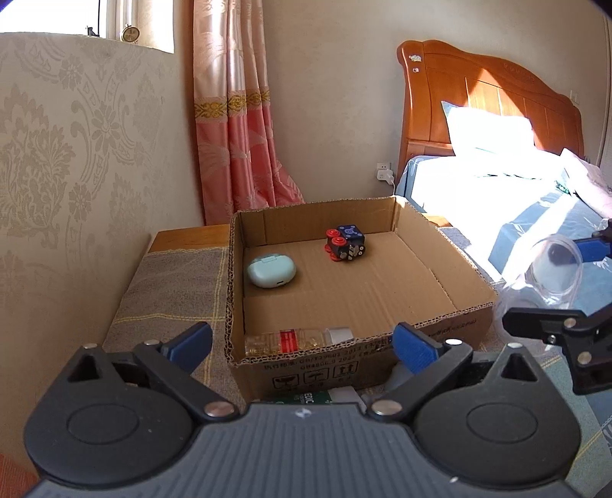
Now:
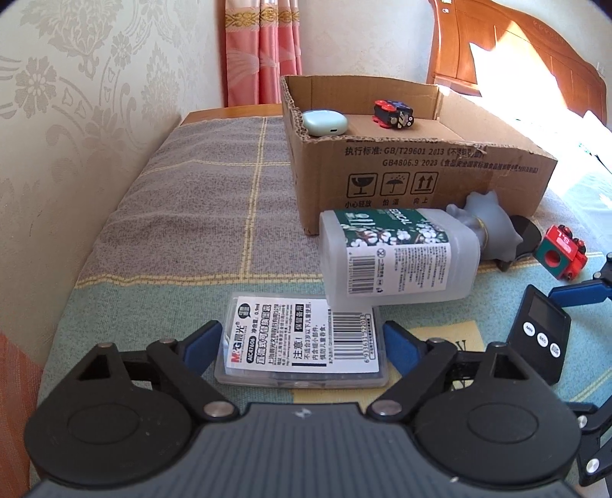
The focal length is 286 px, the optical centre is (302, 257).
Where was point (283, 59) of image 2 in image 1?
[255, 144]
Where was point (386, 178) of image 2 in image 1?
[307, 374]
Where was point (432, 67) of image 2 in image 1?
[405, 133]
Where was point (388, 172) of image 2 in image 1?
[307, 371]
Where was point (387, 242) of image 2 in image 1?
hidden
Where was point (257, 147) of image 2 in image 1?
[213, 296]
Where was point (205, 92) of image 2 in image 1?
[176, 196]
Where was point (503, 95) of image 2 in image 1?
[477, 152]
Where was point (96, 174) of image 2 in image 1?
[77, 334]
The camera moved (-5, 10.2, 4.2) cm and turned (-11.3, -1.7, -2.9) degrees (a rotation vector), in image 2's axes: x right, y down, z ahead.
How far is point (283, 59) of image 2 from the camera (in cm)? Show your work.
Match in image 1: (255, 144)
Lens distortion: too large to triangulate
Depth by eye ≈ 84.4 cm
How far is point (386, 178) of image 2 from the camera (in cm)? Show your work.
Match in image 1: (307, 374)
Lens distortion: too large to triangulate
Depth by eye ≈ 18.1 cm
